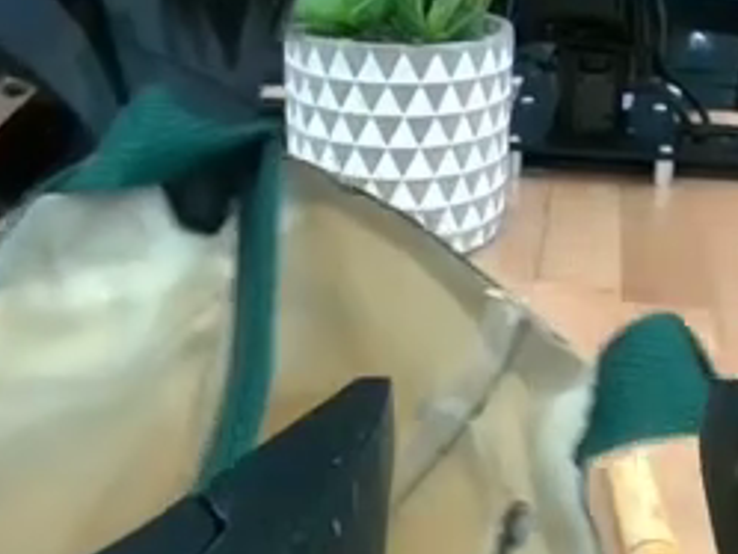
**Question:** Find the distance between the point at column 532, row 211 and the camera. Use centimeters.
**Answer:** ~62.7 centimeters

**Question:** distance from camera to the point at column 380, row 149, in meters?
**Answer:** ~0.525 meters

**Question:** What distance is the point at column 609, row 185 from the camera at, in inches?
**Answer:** ~26.5 inches

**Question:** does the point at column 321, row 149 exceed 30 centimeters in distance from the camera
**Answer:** Yep

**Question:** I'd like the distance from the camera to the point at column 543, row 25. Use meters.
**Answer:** ~0.662 meters

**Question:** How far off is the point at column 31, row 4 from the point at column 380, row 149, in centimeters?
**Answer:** ~31.5 centimeters

